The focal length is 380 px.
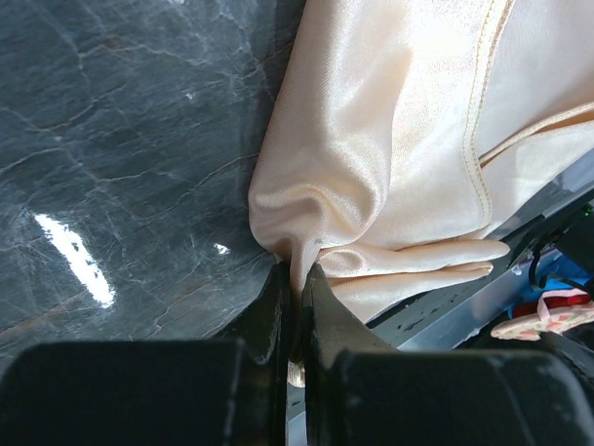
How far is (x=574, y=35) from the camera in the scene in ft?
0.529

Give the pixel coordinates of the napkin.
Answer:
[395,134]

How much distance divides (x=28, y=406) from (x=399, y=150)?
5.35 inches

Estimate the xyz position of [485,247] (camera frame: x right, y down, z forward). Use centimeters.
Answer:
(12.4, 1.6, 24.8)

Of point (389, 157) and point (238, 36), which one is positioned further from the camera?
point (389, 157)

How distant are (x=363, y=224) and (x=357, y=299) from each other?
0.181 feet

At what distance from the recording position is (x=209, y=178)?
10.6cm

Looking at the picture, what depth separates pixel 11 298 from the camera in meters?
0.097

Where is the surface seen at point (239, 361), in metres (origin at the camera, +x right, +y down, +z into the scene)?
(-0.005, 0.013, 0.036)

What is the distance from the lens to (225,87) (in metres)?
0.089

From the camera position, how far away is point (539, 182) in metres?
0.252

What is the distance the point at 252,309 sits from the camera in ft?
0.315

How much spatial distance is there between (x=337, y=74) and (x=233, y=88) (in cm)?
2.6

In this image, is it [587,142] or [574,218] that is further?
[574,218]

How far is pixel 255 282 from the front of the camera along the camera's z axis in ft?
0.526

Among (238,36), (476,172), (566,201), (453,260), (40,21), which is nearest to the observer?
(40,21)

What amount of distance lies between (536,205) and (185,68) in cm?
37.4

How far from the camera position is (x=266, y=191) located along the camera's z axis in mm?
115
